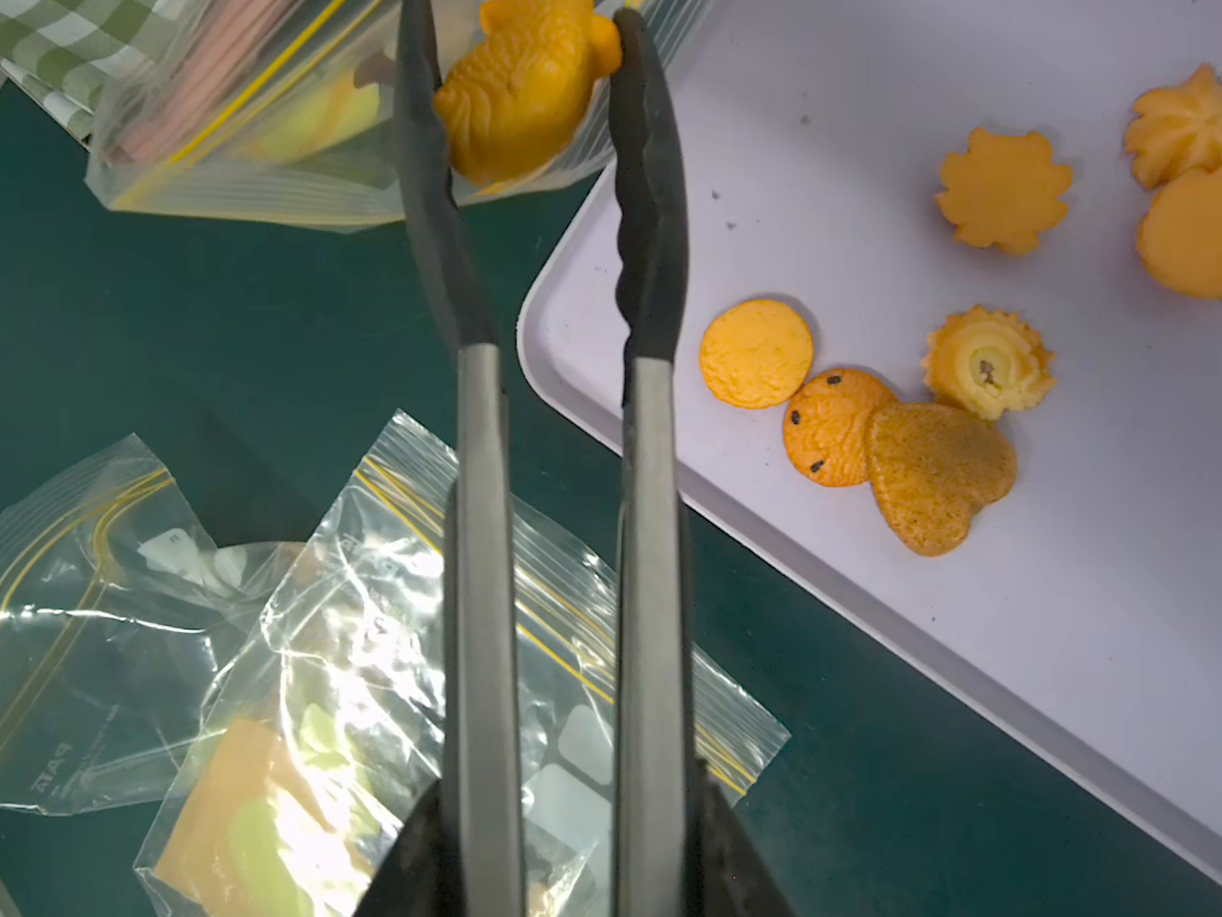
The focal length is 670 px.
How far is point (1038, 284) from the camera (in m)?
0.250
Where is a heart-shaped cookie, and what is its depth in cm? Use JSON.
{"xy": [944, 467], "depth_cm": 23.8}
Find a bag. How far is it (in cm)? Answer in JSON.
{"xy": [309, 769], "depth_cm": 26.4}
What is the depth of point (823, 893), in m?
0.239
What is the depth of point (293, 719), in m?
0.267
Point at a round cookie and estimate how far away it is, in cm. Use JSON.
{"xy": [825, 418], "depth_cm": 25.8}
